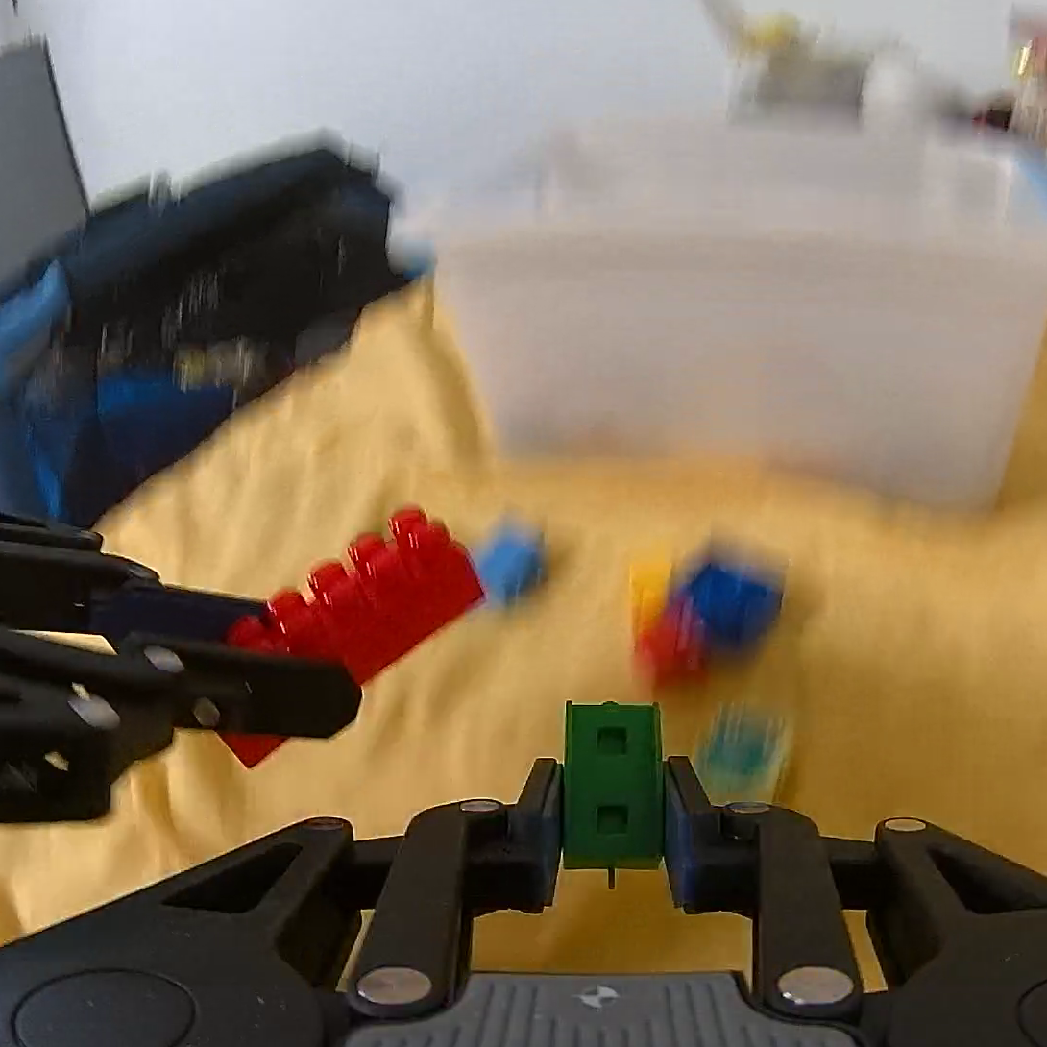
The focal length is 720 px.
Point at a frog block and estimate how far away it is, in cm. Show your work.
Pixel: (744, 747)
Edges: (697, 748), (784, 770)
Span in pixels = √((784 - 697)² + (770 - 748)²) = 90 px
Actual span ≈ 2.5 cm
Distance = focal length · actual span / span in pixels = 720 · 2.5 / 90 = 20.0 cm
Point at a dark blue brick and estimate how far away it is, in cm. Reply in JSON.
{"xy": [735, 598], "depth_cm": 22.9}
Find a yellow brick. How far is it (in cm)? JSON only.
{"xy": [653, 579], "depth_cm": 24.5}
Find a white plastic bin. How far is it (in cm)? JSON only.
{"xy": [744, 320], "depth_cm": 23.0}
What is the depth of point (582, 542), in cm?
28.0
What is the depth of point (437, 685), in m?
0.242
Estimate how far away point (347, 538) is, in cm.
30.1
